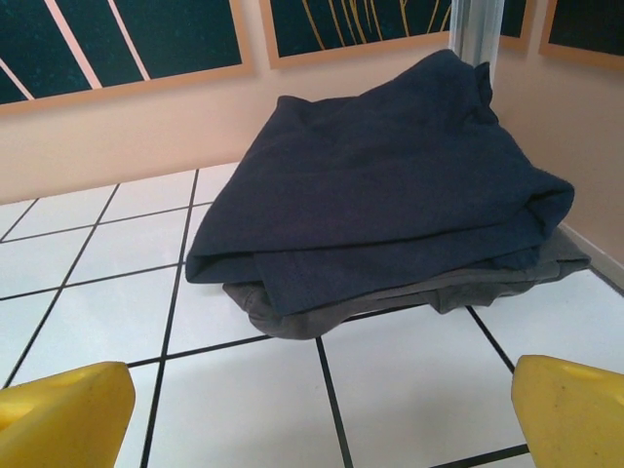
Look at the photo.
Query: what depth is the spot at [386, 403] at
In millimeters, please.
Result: 202 millimeters
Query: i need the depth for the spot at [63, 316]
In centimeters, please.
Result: 28.9 centimeters
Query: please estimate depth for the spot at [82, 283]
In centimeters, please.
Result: 32.0 centimeters
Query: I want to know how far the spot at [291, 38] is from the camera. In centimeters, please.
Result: 43.2 centimeters
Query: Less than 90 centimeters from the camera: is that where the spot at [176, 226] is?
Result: yes
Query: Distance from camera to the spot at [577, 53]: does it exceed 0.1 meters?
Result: yes
